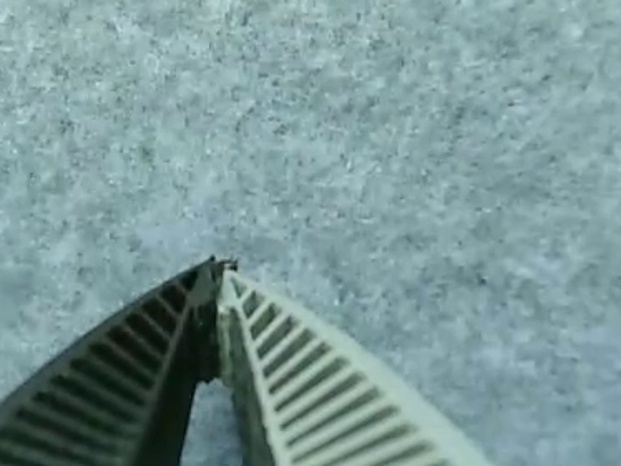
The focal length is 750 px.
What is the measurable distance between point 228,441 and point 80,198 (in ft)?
0.166

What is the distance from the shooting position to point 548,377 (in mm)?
132

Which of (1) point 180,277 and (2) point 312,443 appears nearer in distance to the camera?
(2) point 312,443

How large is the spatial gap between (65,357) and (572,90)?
9.3 cm

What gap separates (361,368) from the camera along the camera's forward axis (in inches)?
3.98

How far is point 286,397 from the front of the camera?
9.7 cm

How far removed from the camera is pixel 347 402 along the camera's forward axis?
0.095 m

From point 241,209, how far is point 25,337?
0.151 feet

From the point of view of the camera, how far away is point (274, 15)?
133mm

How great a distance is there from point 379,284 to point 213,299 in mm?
30

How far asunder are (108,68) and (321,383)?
7.2cm

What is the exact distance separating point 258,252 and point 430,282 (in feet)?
0.099

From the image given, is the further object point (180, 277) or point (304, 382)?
point (180, 277)

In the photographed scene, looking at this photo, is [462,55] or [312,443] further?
[462,55]

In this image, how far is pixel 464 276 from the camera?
0.132 m

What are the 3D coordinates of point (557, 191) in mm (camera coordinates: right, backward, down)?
(41, -132, -7)

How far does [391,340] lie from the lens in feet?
0.434

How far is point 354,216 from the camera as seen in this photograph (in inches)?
5.22

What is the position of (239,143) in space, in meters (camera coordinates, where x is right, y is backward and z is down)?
(-0.013, -0.133, -0.016)

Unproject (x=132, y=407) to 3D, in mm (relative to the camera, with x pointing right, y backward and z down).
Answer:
(-23, -96, 22)

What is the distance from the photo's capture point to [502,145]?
0.433 feet
